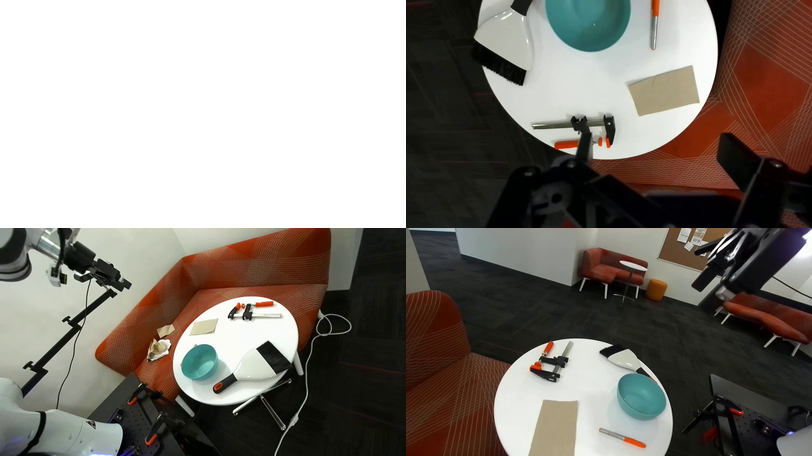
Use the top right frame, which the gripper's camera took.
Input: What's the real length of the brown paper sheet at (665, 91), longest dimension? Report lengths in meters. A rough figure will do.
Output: ~0.17 meters
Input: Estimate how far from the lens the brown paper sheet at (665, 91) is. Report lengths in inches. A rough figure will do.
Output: ~24 inches
